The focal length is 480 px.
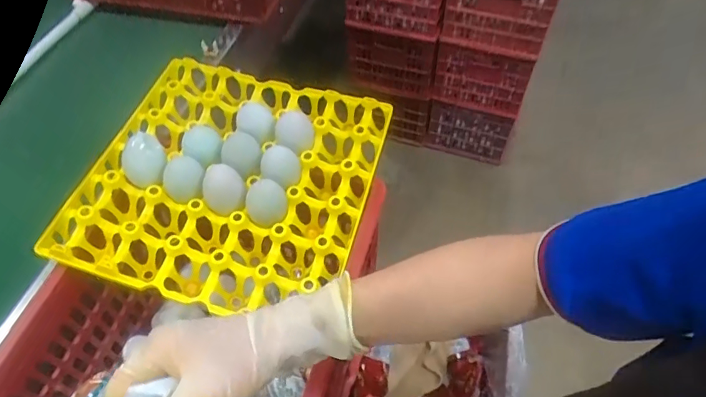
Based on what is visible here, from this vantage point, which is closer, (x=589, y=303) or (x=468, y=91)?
(x=589, y=303)

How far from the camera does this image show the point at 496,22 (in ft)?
6.498

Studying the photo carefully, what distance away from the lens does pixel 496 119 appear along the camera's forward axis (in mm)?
2098

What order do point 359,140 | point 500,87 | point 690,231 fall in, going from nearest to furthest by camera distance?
point 690,231 → point 359,140 → point 500,87

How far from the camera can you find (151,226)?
0.529m

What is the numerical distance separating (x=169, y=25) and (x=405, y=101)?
1208 mm

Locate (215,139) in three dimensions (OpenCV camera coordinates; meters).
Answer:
(-0.159, -0.068, 0.559)

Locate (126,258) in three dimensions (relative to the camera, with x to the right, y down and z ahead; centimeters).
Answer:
(-23.3, 6.1, 49.9)

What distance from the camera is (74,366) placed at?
0.540m

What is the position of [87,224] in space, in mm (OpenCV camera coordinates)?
(-276, 27, 502)

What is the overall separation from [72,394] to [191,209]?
0.825 ft

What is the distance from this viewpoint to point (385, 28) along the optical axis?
2.208m

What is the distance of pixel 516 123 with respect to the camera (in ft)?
6.577

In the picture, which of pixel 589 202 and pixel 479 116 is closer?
pixel 479 116

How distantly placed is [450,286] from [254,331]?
143 mm

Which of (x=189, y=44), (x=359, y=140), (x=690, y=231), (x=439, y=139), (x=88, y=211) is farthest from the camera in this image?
(x=439, y=139)

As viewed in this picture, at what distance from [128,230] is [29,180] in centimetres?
47.7

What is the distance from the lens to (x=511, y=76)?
2.133 meters

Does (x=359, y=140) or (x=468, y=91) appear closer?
(x=359, y=140)

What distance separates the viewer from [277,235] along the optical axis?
0.505 metres

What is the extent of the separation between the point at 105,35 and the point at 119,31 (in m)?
0.036

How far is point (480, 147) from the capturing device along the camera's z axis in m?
2.162

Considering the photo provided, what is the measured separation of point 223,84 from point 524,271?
46.5cm
